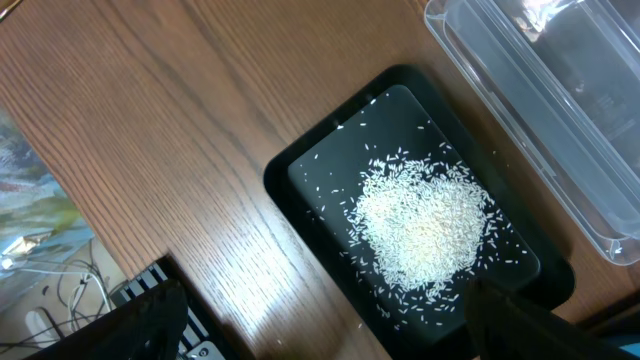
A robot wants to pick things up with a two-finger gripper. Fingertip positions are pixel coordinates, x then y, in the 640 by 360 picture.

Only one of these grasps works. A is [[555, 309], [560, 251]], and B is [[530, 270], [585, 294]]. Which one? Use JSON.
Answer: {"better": "B", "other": "slips"}

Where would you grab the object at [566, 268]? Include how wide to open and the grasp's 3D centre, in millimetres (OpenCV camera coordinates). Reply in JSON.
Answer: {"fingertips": [[529, 269], [587, 291]], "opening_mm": 60, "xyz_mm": [239, 102, 326]}

